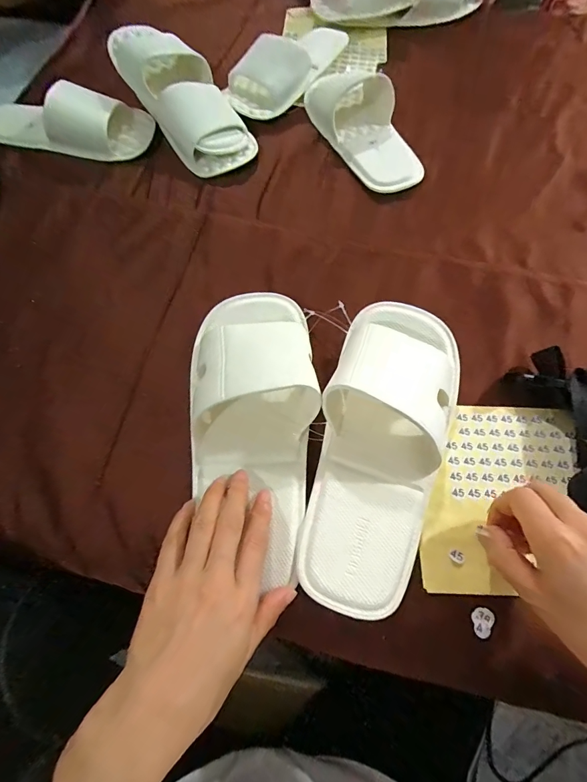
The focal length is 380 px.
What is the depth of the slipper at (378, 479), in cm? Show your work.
Edge pixels: (412, 307), (335, 612)
Actual span parallel to the image plane ≈ 26.0 cm
Span in the image = sqrt((412 - 335)^2 + (612 - 307)^2) = 315 px
Depth = focal length * actual span / span in the image = 380 * 26.0 / 315 = 31.4 cm
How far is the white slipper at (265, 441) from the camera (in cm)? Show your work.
Edge pixels: (265, 292), (265, 592)
Actual span parallel to the image plane ≈ 26.1 cm
Span in the image = 592 - 292 = 300 px
Depth = focal length * actual span / span in the image = 380 * 26.1 / 300 = 33.1 cm
